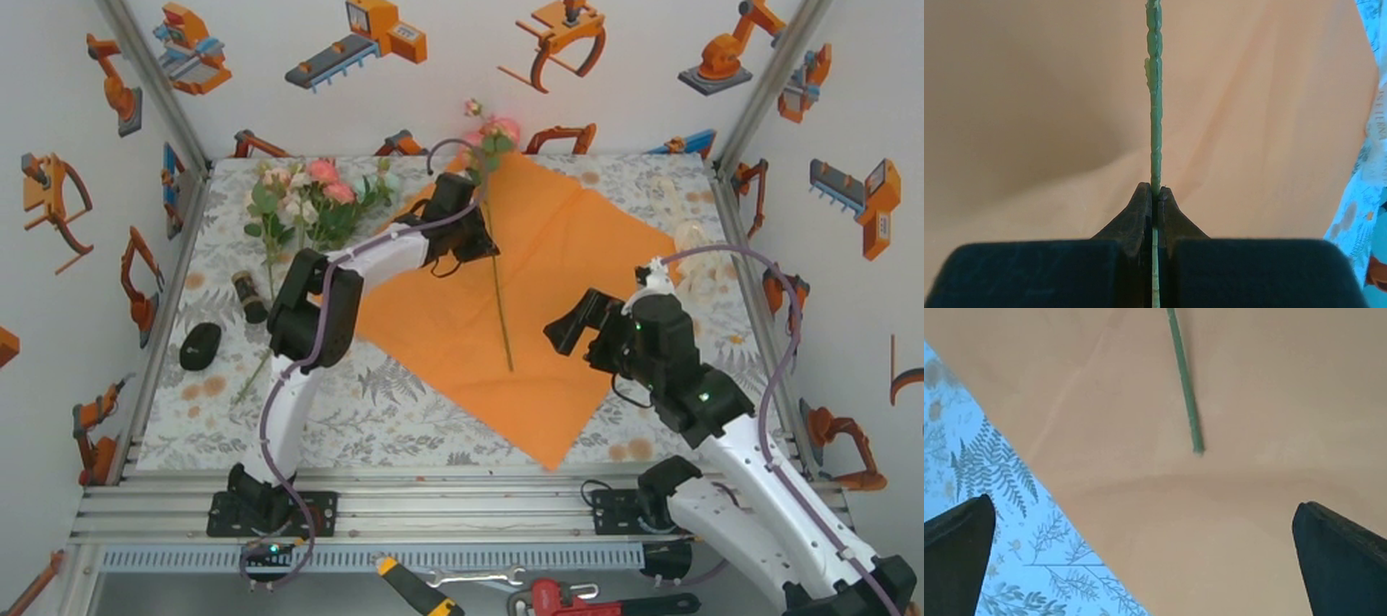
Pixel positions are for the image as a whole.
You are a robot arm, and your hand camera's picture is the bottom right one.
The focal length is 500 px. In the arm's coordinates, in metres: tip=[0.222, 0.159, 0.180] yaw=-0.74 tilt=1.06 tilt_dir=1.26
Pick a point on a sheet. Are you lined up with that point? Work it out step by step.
Sheet: pixel (1350, 335)
Spot straight below the gripper: (1321, 492)
Error right in the picture ≈ 0.018 m
Error up in the picture ≈ 0.087 m
Picture right, in the arm's axes = (cos(yaw), sin(yaw)) = (cos(-0.74), sin(-0.74)) = (0.738, -0.674)
Picture up, in the arm's axes = (-sin(yaw), cos(yaw)) = (0.674, 0.738)
Move = error right × picture right + error up × picture up = 0.018 × (0.738, -0.674) + 0.087 × (0.674, 0.738) = (0.072, 0.052) m
New position = tip + move = (0.222, 0.159) + (0.072, 0.052) = (0.294, 0.211) m
Distance to move = √(0.072² + 0.052²) = 0.089 m
Lined up (within 0.02 m)? 0.089 ≥ 0.02, so no
